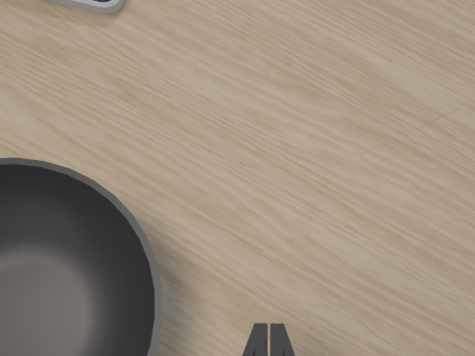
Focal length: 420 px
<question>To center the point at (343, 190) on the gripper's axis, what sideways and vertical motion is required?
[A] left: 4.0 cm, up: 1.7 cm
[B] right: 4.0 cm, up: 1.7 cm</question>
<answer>[B] right: 4.0 cm, up: 1.7 cm</answer>
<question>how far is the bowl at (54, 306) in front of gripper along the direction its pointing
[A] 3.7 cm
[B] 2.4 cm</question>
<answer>[A] 3.7 cm</answer>
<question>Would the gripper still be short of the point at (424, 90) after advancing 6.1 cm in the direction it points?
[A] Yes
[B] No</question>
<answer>[A] Yes</answer>
